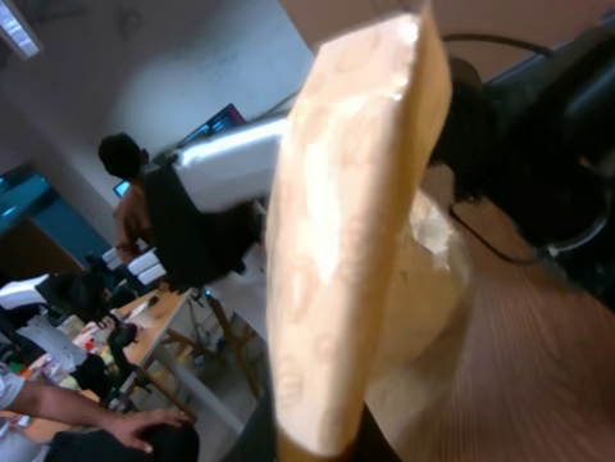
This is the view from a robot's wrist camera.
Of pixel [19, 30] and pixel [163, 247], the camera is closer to pixel [163, 247].
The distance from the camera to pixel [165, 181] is 0.37 metres.
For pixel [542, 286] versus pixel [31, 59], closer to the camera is pixel [542, 286].
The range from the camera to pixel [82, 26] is 3.71 metres.
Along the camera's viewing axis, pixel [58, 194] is 4.13 metres out.
